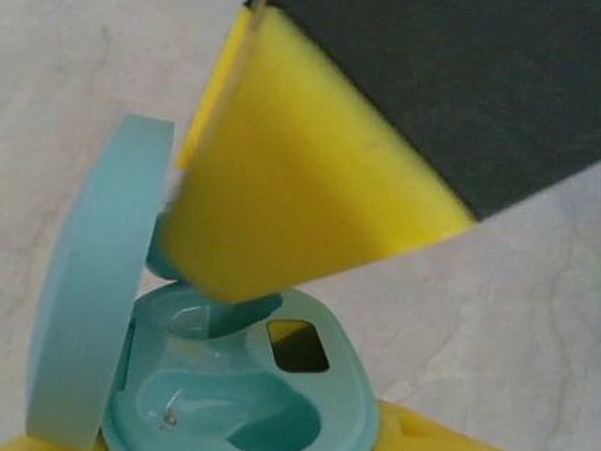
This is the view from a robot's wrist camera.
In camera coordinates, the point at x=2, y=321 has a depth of 11 inches.
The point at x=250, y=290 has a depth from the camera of 3 inches.
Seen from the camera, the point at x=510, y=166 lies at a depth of 3 inches.
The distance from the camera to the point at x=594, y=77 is 3 inches.
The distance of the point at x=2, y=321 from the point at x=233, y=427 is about 10 inches.
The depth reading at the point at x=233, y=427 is 3 inches.
